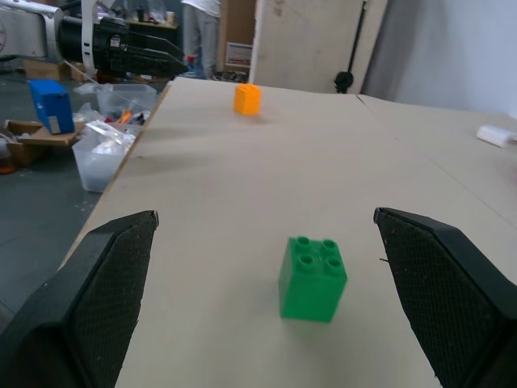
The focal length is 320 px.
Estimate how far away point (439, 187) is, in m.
0.369
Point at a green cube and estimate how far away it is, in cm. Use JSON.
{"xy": [313, 277], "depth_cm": 17.3}
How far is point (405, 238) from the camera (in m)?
0.086
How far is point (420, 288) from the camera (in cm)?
7.8
